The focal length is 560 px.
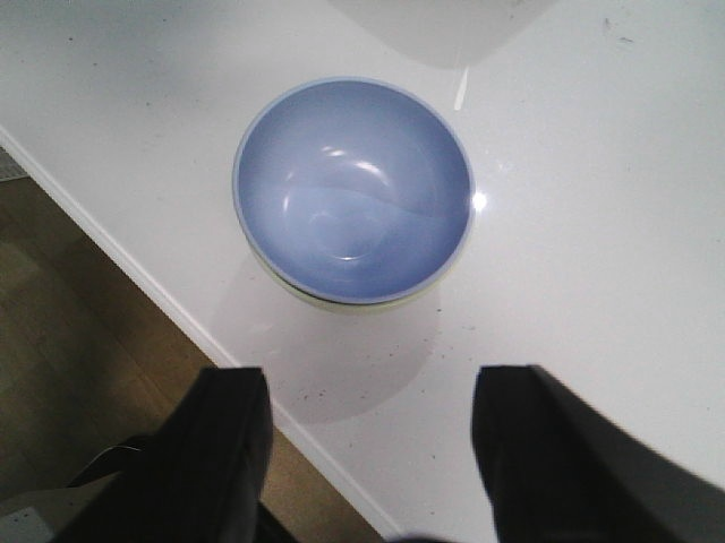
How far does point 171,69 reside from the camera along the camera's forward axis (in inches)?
17.16

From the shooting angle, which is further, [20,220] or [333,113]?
[20,220]

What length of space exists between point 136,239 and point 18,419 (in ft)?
2.907

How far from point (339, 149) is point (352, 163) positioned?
1.3 cm

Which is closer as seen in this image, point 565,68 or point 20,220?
point 565,68

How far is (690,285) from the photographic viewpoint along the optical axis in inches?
14.21

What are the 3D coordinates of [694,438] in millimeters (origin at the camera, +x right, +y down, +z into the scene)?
(191, 103, 320)

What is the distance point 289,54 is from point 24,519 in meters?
0.584

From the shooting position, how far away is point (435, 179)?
1.131 feet

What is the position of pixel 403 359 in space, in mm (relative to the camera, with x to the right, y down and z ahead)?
(27, 61, 339)

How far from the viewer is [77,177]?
394mm

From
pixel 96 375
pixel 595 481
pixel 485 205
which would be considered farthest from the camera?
pixel 96 375

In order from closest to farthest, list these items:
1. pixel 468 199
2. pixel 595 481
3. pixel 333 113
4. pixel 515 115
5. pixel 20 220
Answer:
pixel 595 481, pixel 468 199, pixel 333 113, pixel 515 115, pixel 20 220

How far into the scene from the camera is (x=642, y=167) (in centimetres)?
40.0

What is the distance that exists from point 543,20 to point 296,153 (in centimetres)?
26.0

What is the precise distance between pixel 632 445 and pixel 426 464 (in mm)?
246

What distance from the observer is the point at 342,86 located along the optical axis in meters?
0.326

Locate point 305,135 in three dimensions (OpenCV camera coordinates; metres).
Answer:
(-0.033, -0.075, 0.341)

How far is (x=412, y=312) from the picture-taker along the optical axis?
1.154 feet

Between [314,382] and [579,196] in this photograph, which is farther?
[579,196]

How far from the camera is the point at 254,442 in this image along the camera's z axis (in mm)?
98

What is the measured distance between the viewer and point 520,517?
0.085 metres

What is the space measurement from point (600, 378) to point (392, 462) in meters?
0.134
